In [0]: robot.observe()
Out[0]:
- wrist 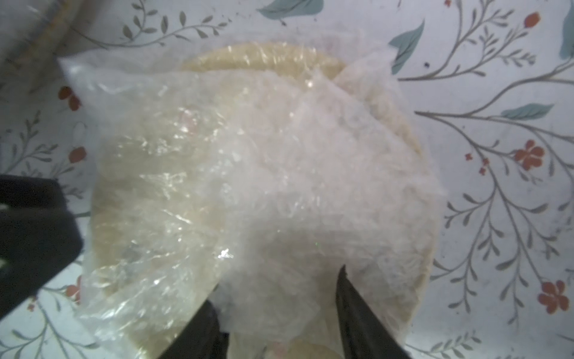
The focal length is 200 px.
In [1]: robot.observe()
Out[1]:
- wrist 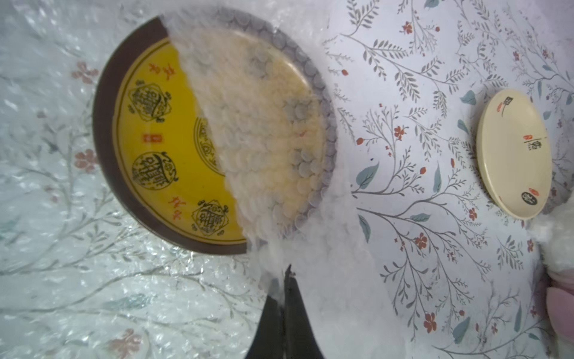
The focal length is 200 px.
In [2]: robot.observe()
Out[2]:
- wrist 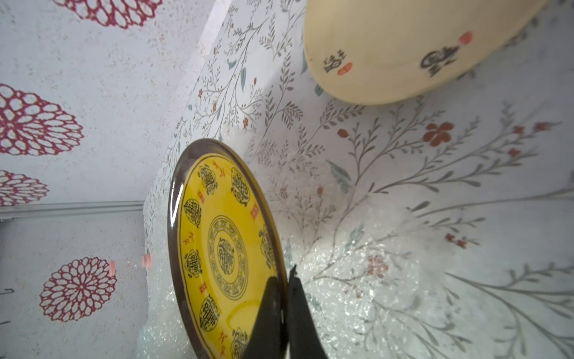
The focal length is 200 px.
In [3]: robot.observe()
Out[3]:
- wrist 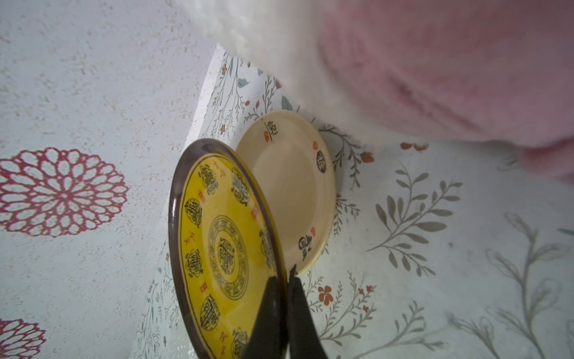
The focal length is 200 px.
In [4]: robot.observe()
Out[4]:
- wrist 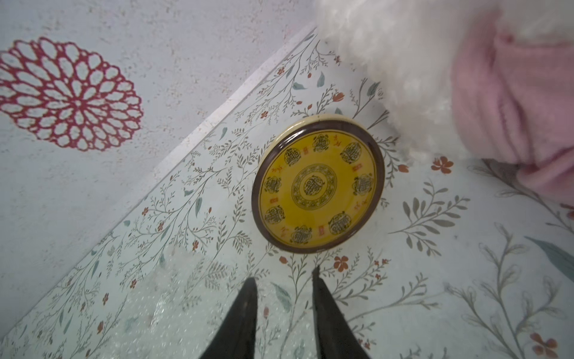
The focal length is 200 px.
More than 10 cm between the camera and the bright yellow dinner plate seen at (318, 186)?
Yes.

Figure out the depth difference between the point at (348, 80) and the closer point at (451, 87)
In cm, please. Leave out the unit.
16.6

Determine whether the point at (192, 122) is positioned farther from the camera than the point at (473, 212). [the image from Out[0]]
No.

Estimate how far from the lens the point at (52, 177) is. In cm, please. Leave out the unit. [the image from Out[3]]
32.2

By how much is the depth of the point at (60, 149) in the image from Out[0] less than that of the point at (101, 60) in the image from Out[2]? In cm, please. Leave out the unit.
26.5

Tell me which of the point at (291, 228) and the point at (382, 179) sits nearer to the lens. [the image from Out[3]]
point at (382, 179)

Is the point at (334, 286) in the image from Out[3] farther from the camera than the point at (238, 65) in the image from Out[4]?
No.

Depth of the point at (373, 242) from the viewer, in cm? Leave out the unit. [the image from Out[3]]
14.2

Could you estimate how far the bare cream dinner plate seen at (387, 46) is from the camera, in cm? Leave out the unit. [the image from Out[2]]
14.3

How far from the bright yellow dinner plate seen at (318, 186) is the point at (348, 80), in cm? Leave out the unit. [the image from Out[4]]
16.1

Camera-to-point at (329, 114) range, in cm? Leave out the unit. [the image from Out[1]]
16.1

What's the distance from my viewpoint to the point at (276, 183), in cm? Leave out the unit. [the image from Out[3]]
21.1

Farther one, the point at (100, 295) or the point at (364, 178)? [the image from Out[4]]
point at (100, 295)

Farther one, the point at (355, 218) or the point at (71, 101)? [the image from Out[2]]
point at (71, 101)

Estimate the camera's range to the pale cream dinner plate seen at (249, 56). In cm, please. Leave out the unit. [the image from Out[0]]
9.5

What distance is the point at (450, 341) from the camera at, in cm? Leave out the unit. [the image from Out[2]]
11.3

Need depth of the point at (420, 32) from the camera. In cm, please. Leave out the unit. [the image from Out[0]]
10.8

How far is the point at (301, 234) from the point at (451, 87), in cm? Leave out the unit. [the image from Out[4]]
15.8

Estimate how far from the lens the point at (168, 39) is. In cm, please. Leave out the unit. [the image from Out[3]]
31.7

